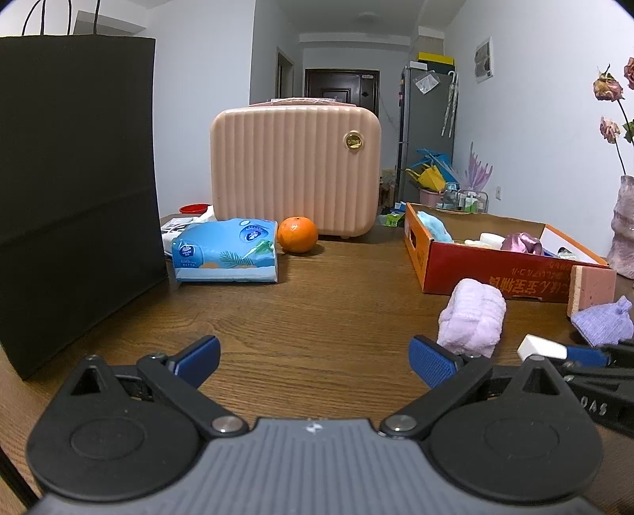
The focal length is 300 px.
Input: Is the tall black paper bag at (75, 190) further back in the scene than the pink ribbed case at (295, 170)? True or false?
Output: false
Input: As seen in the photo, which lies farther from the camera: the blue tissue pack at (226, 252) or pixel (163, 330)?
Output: blue tissue pack at (226, 252)
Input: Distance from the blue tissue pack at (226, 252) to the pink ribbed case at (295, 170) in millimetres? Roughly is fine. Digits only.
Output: 208
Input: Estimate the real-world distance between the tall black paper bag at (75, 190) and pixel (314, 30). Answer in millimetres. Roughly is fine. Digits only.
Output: 4676
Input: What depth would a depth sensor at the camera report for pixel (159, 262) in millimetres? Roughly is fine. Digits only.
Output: 350
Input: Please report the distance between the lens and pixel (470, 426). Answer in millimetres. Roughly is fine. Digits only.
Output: 53
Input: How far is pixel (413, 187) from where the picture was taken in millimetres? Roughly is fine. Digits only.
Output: 2833
